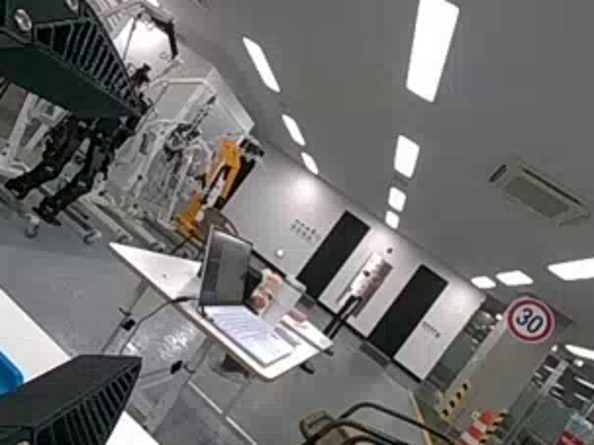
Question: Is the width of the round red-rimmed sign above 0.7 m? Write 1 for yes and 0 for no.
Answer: 0

